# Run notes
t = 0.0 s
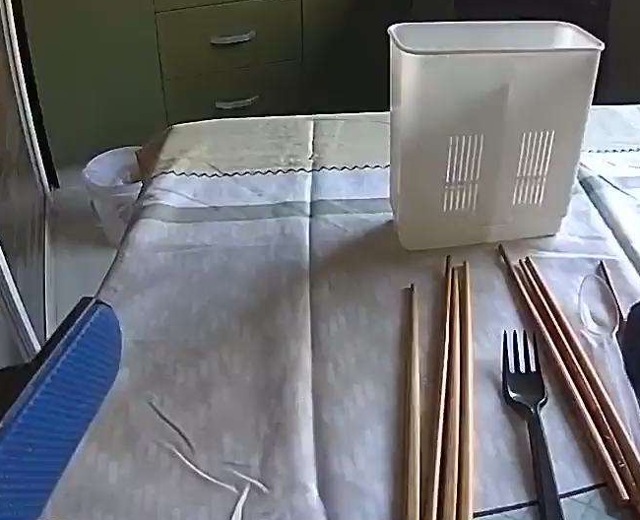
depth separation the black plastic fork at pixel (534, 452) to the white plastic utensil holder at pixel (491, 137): 3 inches
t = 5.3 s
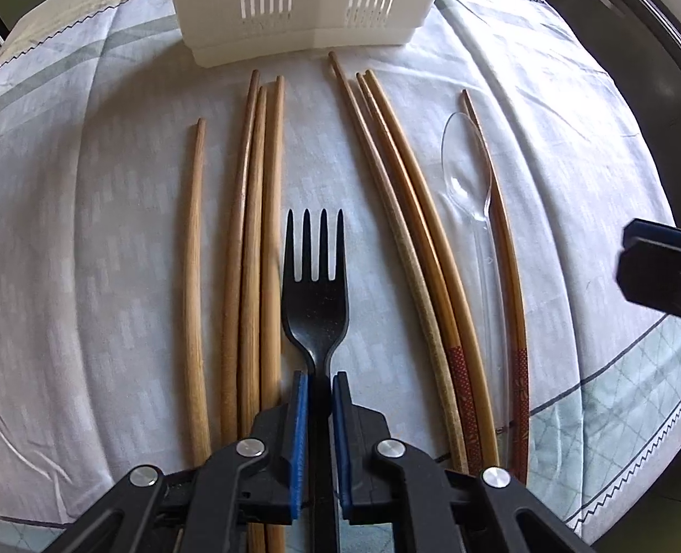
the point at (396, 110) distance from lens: 6 inches
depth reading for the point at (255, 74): 6 inches
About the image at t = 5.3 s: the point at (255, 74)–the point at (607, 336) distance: 10 inches
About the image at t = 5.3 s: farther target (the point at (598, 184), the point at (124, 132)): The point at (598, 184)
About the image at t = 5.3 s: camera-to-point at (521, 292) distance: 6 inches
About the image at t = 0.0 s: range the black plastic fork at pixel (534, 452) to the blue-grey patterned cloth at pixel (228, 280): 9 inches
